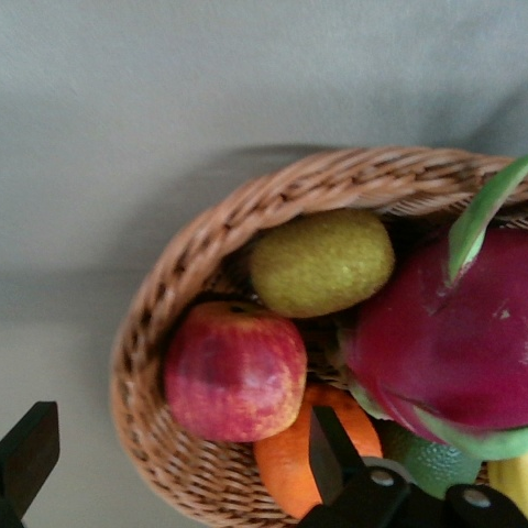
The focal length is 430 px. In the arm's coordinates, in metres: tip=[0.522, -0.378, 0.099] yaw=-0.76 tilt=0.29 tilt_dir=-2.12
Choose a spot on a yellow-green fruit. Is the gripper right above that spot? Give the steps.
Yellow-green fruit: at (316, 264)
Where the gripper would land: (184, 377)
Error right in the picture ≈ 0.059 m
Error up in the picture ≈ 0.052 m
Picture right, in the arm's axes = (cos(yaw), sin(yaw)) = (cos(-0.76), sin(-0.76)) = (0.725, -0.689)
Picture up, in the arm's axes = (-sin(yaw), cos(yaw)) = (0.689, 0.725)
Move = error right × picture right + error up × picture up = 0.059 × (0.725, -0.689) + 0.052 × (0.689, 0.725) = (0.079, -0.003) m
New position = tip + move = (0.522, -0.378) + (0.079, -0.003) = (0.601, -0.381) m
Length of the move = √(0.079² + (-0.003)²) = 0.079 m
Lined up (within 0.02 m)? 0.079 ≥ 0.02, so no
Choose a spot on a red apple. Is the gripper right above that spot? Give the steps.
Red apple: at (235, 360)
Where the gripper would land: (184, 377)
Error right in the picture ≈ 0.024 m
Error up in the picture ≈ 0.010 m
Picture right, in the arm's axes = (cos(yaw), sin(yaw)) = (cos(-0.76), sin(-0.76)) = (0.725, -0.689)
Picture up, in the arm's axes = (-sin(yaw), cos(yaw)) = (0.689, 0.725)
Move = error right × picture right + error up × picture up = 0.024 × (0.725, -0.689) + 0.010 × (0.689, 0.725) = (0.024, -0.009) m
New position = tip + move = (0.522, -0.378) + (0.024, -0.009) = (0.546, -0.387) m
Length of the move = √(0.024² + (-0.009)²) = 0.026 m
Lined up (within 0.02 m)? 0.026 ≥ 0.02, so no
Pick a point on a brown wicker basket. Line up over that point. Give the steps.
Brown wicker basket: at (417, 186)
Where the gripper would land: (184, 377)
Error right in the picture ≈ 0.100 m
Error up in the picture ≈ 0.084 m
Picture right, in the arm's axes = (cos(yaw), sin(yaw)) = (cos(-0.76), sin(-0.76)) = (0.725, -0.689)
Picture up, in the arm's axes = (-sin(yaw), cos(yaw)) = (0.689, 0.725)
Move = error right × picture right + error up × picture up = 0.100 × (0.725, -0.689) + 0.084 × (0.689, 0.725) = (0.130, -0.008) m
New position = tip + move = (0.522, -0.378) + (0.130, -0.008) = (0.652, -0.386) m
Length of the move = √(0.130² + (-0.008)²) = 0.130 m
Lined up to begin with (within 0.02 m)? 0.130 ≥ 0.02, so no
